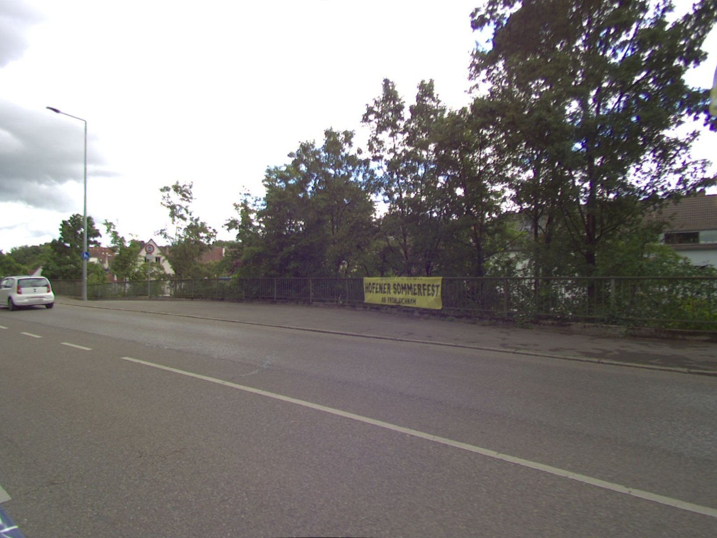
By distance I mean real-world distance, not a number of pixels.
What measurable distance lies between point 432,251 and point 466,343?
33.8 feet

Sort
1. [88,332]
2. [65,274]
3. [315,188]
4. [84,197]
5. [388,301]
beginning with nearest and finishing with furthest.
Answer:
[88,332]
[388,301]
[315,188]
[84,197]
[65,274]

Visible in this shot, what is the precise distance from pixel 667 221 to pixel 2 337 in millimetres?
16574

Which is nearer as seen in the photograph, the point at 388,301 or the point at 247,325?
the point at 247,325

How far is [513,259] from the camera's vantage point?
704 inches

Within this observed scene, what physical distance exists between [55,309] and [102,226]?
62.4 feet

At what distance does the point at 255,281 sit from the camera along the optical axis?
21.8m

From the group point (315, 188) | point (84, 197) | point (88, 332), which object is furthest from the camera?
point (84, 197)

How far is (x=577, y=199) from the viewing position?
11.1m

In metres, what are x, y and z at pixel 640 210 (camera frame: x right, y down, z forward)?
(5.93, -1.19, 9.89)

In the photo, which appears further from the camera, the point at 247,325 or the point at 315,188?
the point at 315,188

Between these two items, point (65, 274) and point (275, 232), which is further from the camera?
point (65, 274)

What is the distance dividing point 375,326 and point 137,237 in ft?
102

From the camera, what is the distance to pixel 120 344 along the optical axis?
960 cm

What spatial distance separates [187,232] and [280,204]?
14.7 m

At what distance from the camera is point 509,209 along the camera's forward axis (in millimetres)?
17469

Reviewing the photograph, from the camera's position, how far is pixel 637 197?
10.1 meters

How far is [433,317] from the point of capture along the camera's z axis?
13.3m

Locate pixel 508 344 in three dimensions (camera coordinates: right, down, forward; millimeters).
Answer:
(2933, 1434, 9012)

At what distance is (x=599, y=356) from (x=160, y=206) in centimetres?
3062

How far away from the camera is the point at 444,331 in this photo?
34.9 feet

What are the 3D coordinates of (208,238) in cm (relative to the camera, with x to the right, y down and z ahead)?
(-1020, -204, 2973)

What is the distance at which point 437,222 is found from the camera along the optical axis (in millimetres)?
21758
